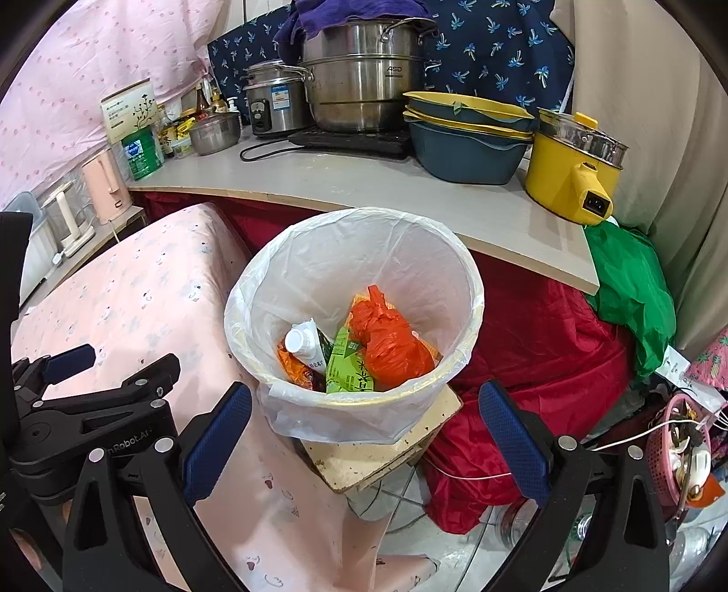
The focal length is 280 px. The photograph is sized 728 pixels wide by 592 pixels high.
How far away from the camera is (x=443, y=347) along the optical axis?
33.7 centimetres

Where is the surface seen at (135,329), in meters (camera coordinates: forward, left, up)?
(0.262, 0.285, -0.029)

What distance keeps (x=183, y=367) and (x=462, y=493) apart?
2.414 ft

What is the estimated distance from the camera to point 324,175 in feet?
1.478

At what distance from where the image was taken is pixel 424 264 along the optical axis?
0.349m

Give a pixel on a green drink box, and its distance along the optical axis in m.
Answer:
[348, 369], 0.320 m

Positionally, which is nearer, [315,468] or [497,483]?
[315,468]

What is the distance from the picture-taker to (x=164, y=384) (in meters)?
0.118

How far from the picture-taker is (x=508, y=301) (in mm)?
441

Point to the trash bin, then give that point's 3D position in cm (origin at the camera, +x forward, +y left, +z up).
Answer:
(455,255), at (28.8, -9.6, 5.4)

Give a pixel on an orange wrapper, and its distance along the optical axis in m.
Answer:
(296, 371), 0.319 m

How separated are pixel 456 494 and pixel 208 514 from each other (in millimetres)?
712

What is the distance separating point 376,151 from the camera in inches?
19.54

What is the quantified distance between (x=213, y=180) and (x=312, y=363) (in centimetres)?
47.0

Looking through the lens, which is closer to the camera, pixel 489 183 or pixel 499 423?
pixel 499 423

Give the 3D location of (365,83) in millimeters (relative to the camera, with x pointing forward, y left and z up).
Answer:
(420, 1, 429)

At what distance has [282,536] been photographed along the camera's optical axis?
0.449 ft

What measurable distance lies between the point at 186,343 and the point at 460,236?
12.85 inches

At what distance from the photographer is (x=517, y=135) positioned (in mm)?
333

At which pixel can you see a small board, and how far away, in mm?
(387, 451), 399 mm

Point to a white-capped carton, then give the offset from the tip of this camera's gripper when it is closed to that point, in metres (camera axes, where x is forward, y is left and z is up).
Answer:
(303, 344), offset (0.172, 0.069, -0.005)

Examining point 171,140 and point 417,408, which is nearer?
point 417,408

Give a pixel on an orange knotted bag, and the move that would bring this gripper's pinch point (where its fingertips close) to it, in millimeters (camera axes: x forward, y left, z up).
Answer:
(389,339), offset (155, -23, 2)
